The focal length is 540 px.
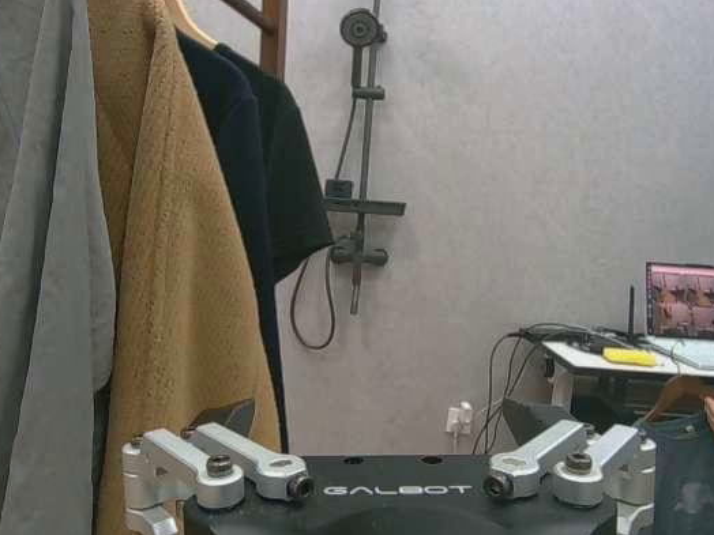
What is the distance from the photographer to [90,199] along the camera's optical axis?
327 millimetres

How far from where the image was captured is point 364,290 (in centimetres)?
184.6

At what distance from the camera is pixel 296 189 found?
57.8cm

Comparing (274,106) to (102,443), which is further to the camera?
(274,106)

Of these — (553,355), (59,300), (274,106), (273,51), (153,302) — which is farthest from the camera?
(553,355)

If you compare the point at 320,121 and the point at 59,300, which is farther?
the point at 320,121

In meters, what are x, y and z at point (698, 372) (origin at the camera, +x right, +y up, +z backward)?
(0.861, -0.265, -1.343)

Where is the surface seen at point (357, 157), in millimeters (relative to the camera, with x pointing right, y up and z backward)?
(3, 368, -1809)

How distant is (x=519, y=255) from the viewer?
5.988 ft

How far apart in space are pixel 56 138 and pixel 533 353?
1724 millimetres

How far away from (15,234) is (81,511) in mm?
175

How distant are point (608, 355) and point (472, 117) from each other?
874 mm

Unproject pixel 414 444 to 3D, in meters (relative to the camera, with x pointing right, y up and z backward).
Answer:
(0.206, -0.626, -1.880)

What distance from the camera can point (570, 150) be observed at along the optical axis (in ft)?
5.890

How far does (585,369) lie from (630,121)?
0.926 m

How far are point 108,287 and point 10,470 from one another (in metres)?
0.119

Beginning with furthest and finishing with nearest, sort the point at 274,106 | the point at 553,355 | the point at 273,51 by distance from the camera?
1. the point at 553,355
2. the point at 273,51
3. the point at 274,106

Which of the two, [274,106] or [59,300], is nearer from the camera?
[59,300]

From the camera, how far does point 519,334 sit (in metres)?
1.616

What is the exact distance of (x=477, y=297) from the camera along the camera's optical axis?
1.838 meters

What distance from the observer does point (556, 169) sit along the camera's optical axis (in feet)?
5.909

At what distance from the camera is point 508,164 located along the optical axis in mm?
1803

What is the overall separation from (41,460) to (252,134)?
31.9 cm
